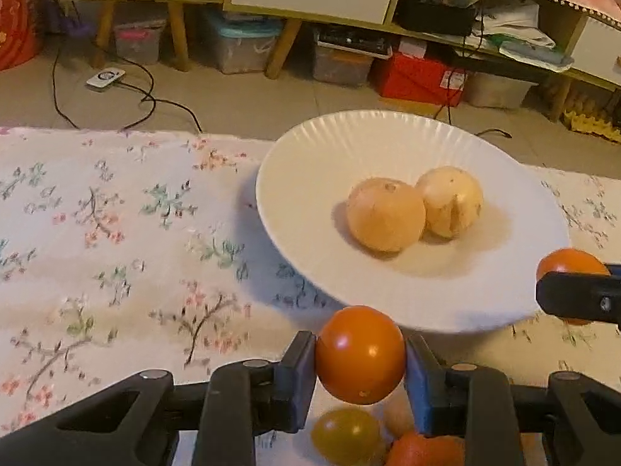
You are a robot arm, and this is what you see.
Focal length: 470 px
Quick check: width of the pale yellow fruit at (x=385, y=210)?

0.050 metres

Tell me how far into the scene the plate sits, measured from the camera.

0.286 metres

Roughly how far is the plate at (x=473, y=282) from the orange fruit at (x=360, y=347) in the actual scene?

0.164 metres

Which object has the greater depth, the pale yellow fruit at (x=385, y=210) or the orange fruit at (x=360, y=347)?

the pale yellow fruit

